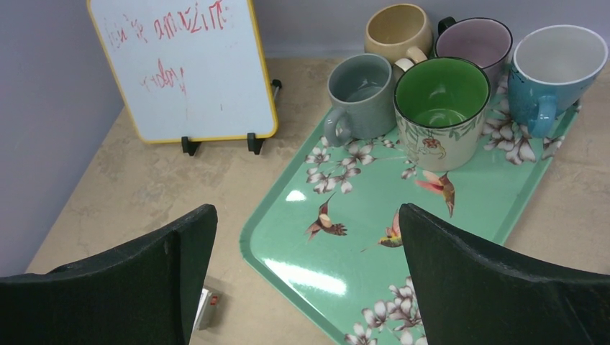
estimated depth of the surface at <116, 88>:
77 centimeters
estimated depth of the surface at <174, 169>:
61 centimeters
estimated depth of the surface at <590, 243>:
34 centimeters
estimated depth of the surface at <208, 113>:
54 centimeters
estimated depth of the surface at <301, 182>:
49 centimeters
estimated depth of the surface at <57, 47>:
65 centimeters
